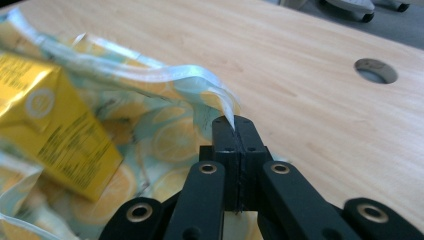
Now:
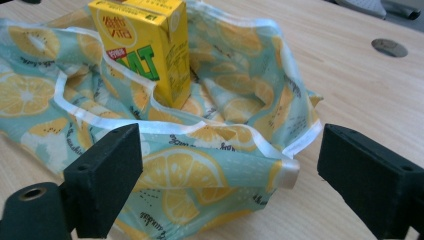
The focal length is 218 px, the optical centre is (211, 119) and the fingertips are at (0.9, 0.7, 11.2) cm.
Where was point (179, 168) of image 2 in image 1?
out of view
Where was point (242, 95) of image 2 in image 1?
[183, 162]
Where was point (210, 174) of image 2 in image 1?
out of view
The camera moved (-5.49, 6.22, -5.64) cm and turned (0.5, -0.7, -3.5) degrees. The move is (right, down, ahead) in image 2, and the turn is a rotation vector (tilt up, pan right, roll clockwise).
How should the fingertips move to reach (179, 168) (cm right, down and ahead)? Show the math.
In image 1: out of view, so can't triangulate
Depth by eye ≈ 12.8 cm
Right of the camera = (x - centre x) · depth / focal length = (179 - 211) · 12.8 / 218 = -1.9 cm
Down from the camera = (y - centre y) · depth / focal length = (168 - 119) · 12.8 / 218 = 2.9 cm
Offset = (right, down, depth) - fingertips = (-1.9, 2.9, 12.8) - (0.9, 0.7, 11.2) = (-2.8, 2.2, 1.6) cm
Between the fingers? no
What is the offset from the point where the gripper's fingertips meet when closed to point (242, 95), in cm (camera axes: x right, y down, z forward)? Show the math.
In image 1: (183, 162)
Lens distortion: small
With the camera's turn undone = (183, 162) rotated by (-0.5, 0.7, 3.5) degrees = (183, 162)
Disparity in y = 162 - 95 = 67 px
Pixels from centre = 162 - 119 = 43 px
Depth = (focal length · move down - pixels from centre · move ahead) / disparity = (218 · 6.22 - 43 · (-5.64)) / 67 = (1355.96 - (-242.52)) / 67 = 1598.48 / 67 = 23.9 cm
Right of the camera = (x - centre x) · depth / focal length = (242 - 211) · 23.9 / 218 = 3.4 cm
Down from the camera = (y - centre y) · depth / focal length = (95 - 119) · 23.9 / 218 = -2.6 cm
Offset = (right, down, depth) - fingertips = (3.4, -2.6, 23.9) - (0.9, 0.7, 11.2) = (2.5, -3.3, 12.7) cm
Between the fingers? no
